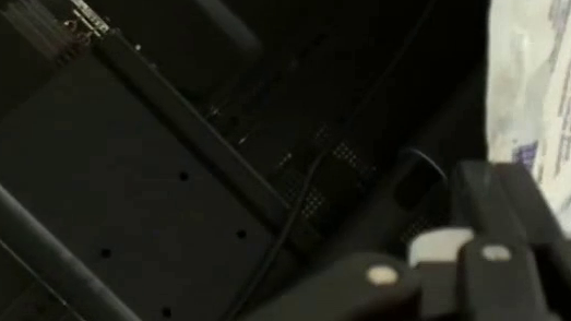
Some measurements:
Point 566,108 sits 17cm from the camera.
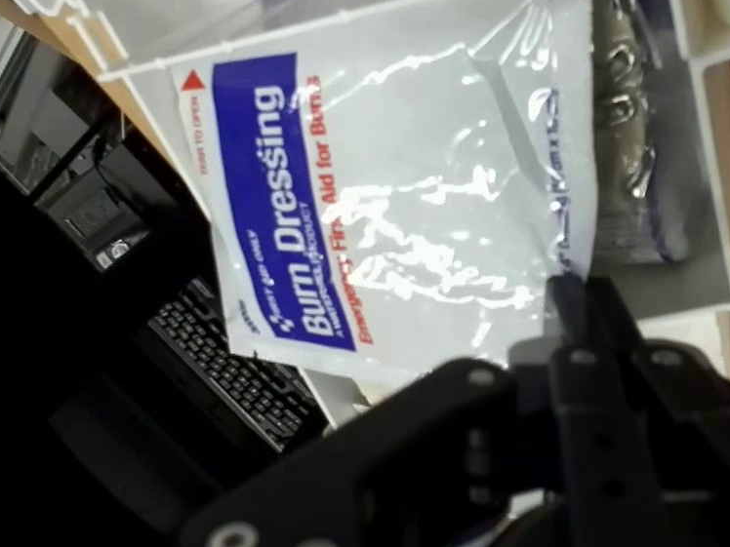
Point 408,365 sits 21cm from the camera.
